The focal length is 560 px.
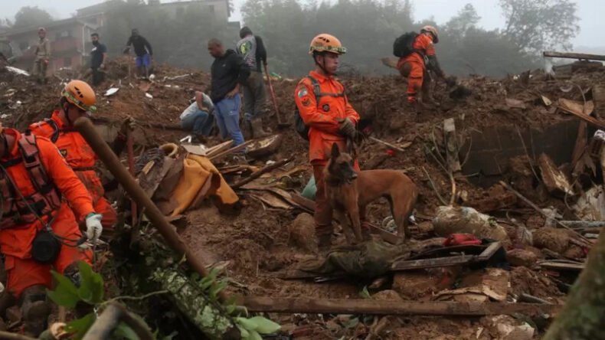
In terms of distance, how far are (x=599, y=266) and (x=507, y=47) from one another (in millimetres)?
49343

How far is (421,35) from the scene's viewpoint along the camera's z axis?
10.4 meters

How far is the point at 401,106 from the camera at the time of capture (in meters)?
11.0

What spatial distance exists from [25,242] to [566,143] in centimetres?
849

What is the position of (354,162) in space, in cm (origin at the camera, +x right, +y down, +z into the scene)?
(55, -8, 591)

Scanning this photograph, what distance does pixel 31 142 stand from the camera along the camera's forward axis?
3.92m

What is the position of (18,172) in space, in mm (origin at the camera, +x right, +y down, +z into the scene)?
(-1973, 19, 3906)

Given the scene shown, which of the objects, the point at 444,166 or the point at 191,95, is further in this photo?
the point at 191,95

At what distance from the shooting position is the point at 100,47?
17438 mm

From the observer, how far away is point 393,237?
6.17 m

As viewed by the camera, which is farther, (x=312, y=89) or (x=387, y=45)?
(x=387, y=45)

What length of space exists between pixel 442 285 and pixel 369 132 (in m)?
6.26

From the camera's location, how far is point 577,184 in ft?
28.7

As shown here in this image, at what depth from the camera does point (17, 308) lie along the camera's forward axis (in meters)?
4.30

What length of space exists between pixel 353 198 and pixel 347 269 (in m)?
0.69

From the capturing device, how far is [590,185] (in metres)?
8.80

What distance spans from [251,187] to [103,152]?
18.3 feet

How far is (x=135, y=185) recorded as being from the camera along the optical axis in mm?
2564

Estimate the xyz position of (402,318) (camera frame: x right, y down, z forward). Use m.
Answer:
(0.78, 1.17, 4.40)

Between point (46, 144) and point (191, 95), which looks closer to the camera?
point (46, 144)

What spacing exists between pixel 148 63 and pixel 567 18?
47198 mm

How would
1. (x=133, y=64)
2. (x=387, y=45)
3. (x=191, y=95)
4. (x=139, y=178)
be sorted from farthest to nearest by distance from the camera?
1. (x=387, y=45)
2. (x=133, y=64)
3. (x=191, y=95)
4. (x=139, y=178)

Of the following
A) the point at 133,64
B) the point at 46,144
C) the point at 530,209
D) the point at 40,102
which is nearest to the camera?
the point at 46,144
